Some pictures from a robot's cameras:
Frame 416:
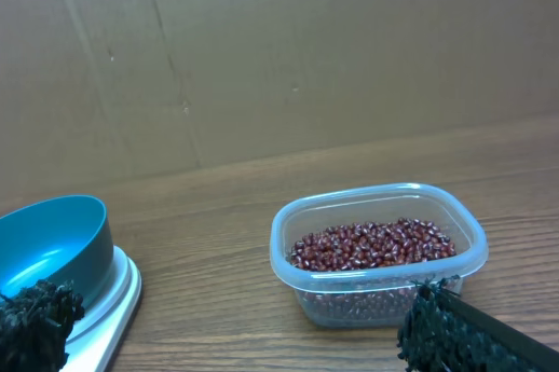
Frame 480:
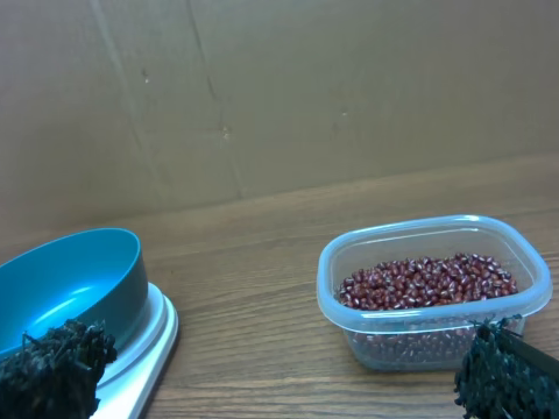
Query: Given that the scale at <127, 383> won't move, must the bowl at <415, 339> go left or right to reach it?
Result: left
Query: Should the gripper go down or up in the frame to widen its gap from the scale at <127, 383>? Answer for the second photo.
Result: up
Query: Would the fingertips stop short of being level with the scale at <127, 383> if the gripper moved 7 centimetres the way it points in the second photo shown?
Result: yes
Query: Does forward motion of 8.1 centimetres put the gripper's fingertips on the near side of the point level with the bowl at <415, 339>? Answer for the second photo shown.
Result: yes
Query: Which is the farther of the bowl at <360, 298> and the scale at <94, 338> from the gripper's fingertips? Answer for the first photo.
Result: scale
